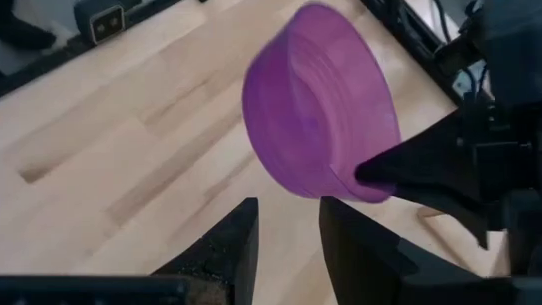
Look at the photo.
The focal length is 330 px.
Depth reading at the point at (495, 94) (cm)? 13.1 cm
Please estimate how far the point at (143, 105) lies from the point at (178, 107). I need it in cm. 4.2 cm
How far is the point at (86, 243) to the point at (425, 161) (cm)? 31.8 cm
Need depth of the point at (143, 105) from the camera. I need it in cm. 38.8 cm
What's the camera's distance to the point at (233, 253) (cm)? 6.6 cm
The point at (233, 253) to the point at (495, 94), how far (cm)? 12.4 cm
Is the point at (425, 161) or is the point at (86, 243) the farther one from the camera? the point at (86, 243)
